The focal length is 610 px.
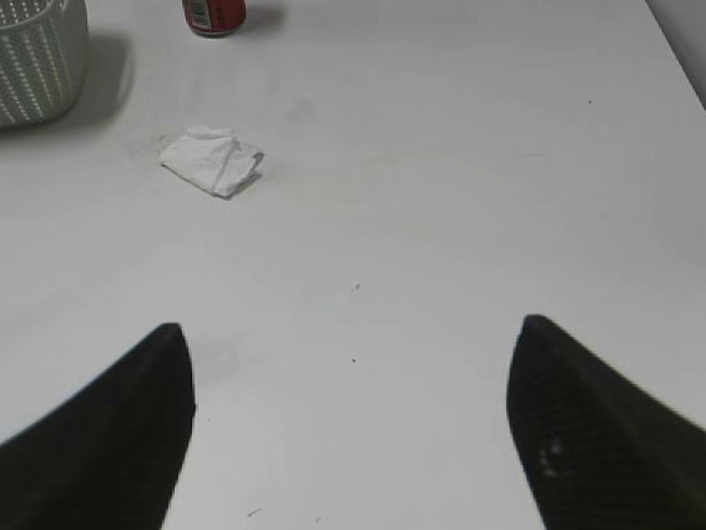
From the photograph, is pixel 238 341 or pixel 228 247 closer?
pixel 238 341

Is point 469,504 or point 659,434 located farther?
point 469,504

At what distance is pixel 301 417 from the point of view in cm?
33.4

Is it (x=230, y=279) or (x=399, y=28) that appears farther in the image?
(x=399, y=28)

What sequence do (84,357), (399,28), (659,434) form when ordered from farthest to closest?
1. (399,28)
2. (84,357)
3. (659,434)

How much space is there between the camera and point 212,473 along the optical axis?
1.038 feet

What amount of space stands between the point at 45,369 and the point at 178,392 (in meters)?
0.282

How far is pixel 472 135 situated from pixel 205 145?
0.204 metres

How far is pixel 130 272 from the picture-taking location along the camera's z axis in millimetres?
393

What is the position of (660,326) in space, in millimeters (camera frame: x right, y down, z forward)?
(183, 36, 367)

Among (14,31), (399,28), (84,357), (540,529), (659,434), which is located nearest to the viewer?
(659,434)

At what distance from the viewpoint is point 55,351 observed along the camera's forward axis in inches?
14.14

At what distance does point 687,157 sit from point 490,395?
0.844ft

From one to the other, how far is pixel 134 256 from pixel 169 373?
0.316m

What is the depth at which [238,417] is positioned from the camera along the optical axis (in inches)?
13.15

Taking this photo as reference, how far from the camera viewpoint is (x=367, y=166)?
1.481ft

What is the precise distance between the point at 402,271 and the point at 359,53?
24.2cm

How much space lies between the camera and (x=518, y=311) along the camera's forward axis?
14.71 inches

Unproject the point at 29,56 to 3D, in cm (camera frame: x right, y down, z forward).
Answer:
(-22.0, -14.2, 41.8)

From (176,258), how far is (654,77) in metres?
0.416

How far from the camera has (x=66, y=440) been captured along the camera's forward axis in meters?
0.080

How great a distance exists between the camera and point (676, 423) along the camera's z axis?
0.272 ft

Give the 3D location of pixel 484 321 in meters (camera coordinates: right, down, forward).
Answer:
(0.079, 0.034, 0.369)
